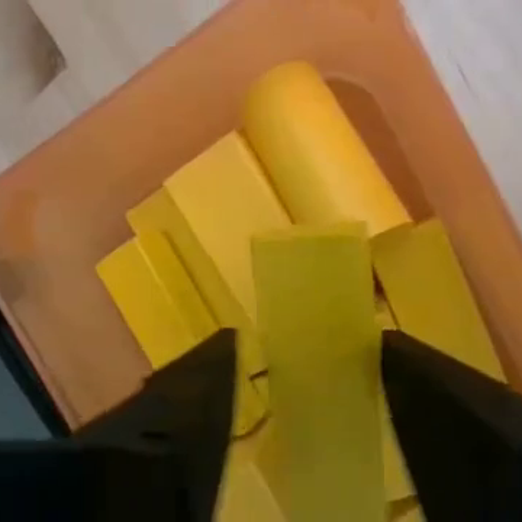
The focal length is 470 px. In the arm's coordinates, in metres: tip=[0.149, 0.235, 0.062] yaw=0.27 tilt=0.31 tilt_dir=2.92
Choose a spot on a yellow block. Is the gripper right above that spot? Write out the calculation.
Yellow block: at (309, 421)
Where the gripper would land: (315, 343)
Gap right in the image ≈ 0.002 m
Gap up in the image ≈ -0.012 m
Image right, in the arm's axes = (cos(yaw), sin(yaw)) = (cos(0.27), sin(0.27)) = (0.964, 0.267)
Image up, in the arm's axes = (-sin(yaw), cos(yaw)) = (-0.267, 0.964)
Move = gap right × image right + gap up × image up = 0.002 × (0.964, 0.267) + (-0.012) × (-0.267, 0.964) = (0.005, -0.011) m
Goal = tip + move = (0.149, 0.235) + (0.005, -0.011) = (0.154, 0.224) m
Length of the move = √(0.005² + (-0.011)²) = 0.012 m
Lined up (within 0.02 m)? 0.012 < 0.02, so yes
